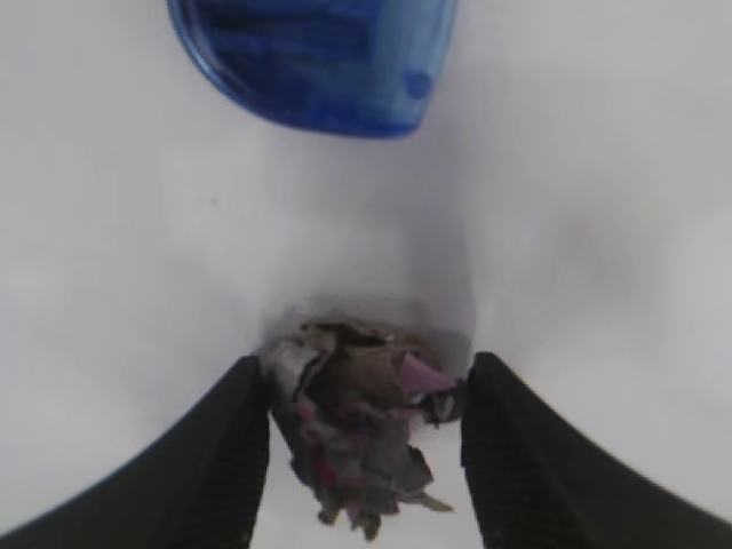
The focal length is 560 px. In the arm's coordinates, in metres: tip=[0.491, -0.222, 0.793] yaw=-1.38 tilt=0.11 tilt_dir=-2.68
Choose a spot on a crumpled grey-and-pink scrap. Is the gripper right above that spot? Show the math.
Crumpled grey-and-pink scrap: pixel (365, 442)
Spot straight below the gripper: (363, 370)
Error right in the picture ≈ -0.001 m
Error up in the picture ≈ 0.002 m
Picture right, in the arm's axes = (cos(yaw), sin(yaw)) = (cos(-1.38), sin(-1.38)) = (0.190, -0.982)
Picture up, in the arm's axes = (-sin(yaw), cos(yaw)) = (0.982, 0.190)
Move = error right × picture right + error up × picture up = -0.001 × (0.190, -0.982) + 0.002 × (0.982, 0.190) = (0.002, 0.001) m
Target = tip + move = (0.491, -0.222) + (0.002, 0.001) = (0.493, -0.221) m
Length of the move = √(0.002² + 0.001²) = 0.002 m
Lined up (within 0.02 m)? 0.002 < 0.02, so yes
